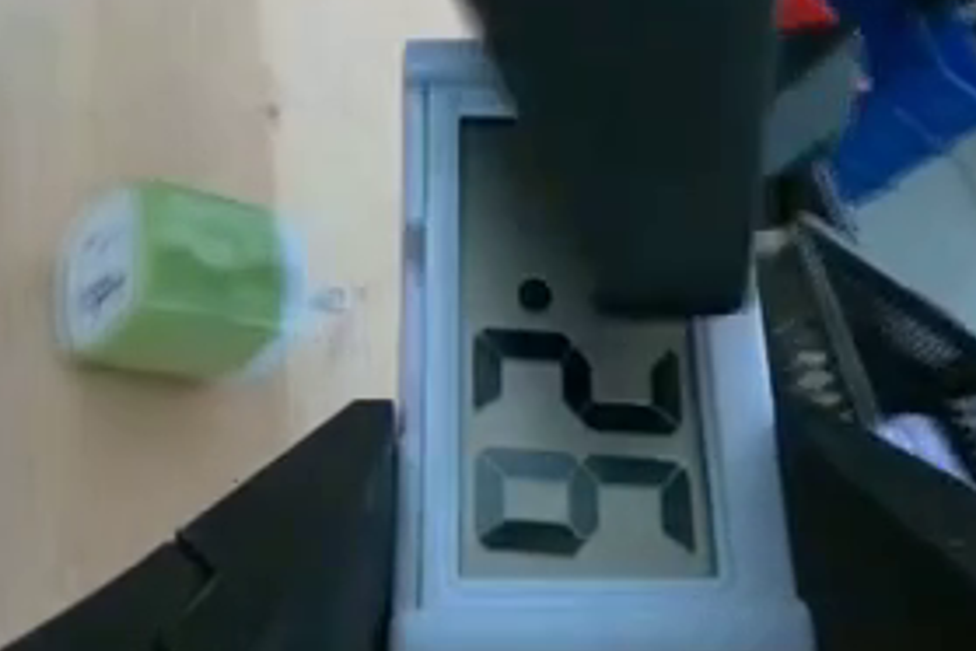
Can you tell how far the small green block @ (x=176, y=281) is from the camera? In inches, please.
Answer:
~7.4 inches
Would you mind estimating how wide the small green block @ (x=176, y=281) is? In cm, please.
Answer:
~4.4 centimetres
